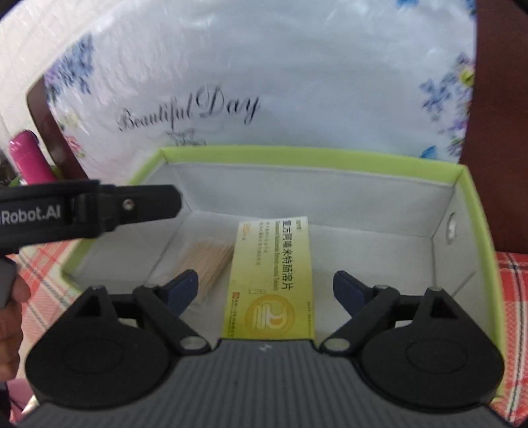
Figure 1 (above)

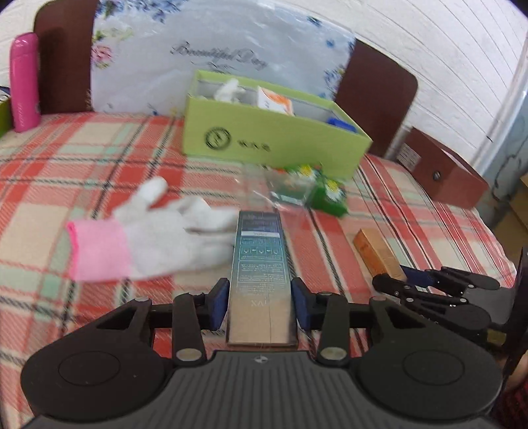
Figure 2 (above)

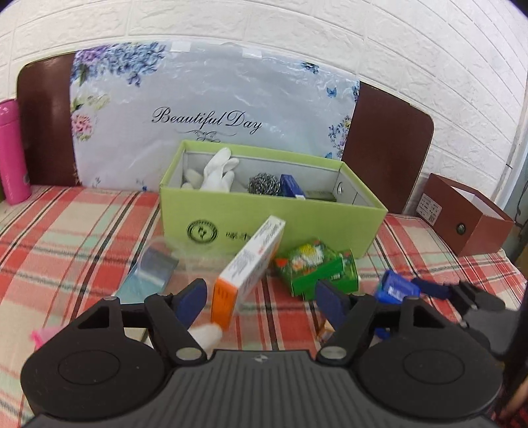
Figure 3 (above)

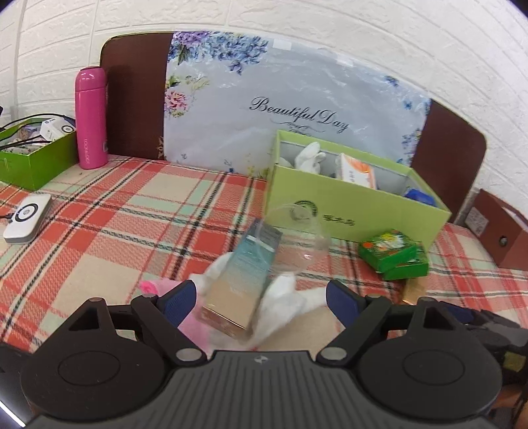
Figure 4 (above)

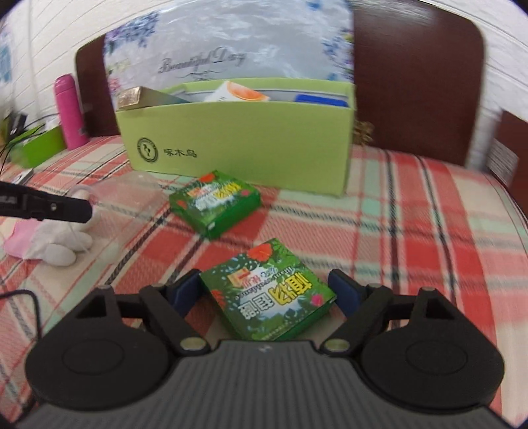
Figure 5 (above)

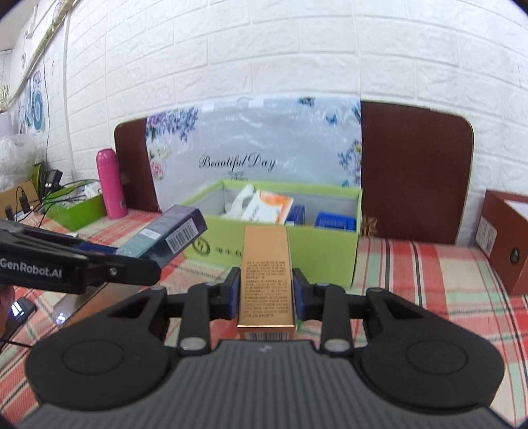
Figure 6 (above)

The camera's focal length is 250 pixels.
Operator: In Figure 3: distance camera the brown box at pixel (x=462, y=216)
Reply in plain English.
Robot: I'd say 38.2 cm.
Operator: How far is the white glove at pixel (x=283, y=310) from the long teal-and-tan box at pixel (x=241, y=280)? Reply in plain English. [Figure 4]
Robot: I get 4.4 cm.
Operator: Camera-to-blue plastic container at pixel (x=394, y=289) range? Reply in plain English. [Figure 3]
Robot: 23.0 cm.
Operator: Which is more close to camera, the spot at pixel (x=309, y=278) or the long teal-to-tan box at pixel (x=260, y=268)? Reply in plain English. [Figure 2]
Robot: The long teal-to-tan box at pixel (x=260, y=268) is nearer.
